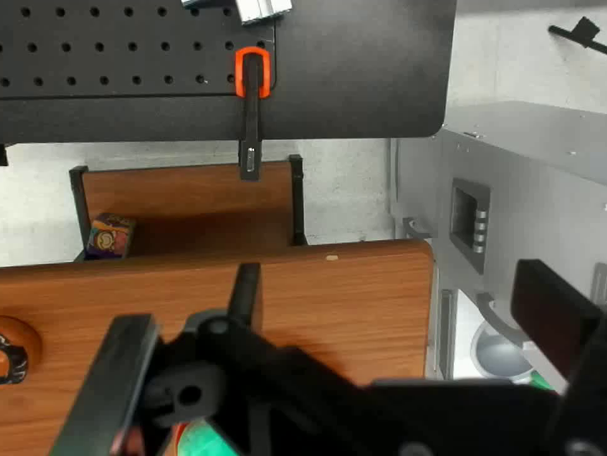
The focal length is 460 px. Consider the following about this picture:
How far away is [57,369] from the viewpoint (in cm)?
41.1

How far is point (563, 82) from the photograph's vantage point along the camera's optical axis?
44.94 inches

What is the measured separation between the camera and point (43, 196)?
3.806ft

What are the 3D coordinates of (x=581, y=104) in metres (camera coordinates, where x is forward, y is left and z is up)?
(1.163, -0.700, 0.312)

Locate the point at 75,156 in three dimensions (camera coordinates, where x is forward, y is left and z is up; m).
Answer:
(1.128, 0.550, 0.172)

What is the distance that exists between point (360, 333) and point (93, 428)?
36.7cm

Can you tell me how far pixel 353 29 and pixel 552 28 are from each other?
93.9cm

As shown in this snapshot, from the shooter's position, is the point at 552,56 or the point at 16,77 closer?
the point at 16,77

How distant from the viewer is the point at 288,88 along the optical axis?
0.402m

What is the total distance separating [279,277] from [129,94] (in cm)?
19.5

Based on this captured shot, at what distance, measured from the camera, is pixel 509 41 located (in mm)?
1100

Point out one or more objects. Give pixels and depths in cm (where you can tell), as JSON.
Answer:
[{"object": "pale grey machine", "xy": [559, 165]}, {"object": "small printed box", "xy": [110, 235]}, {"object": "orange-and-black clamp", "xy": [252, 120], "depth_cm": 38.3}, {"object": "black perforated bench", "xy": [91, 123], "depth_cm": 39.0}]

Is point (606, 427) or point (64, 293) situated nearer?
point (606, 427)

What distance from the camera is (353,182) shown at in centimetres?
118.9

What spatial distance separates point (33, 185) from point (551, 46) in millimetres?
1302

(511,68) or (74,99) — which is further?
(511,68)

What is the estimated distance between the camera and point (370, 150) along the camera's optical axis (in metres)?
1.167

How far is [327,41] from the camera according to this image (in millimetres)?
392
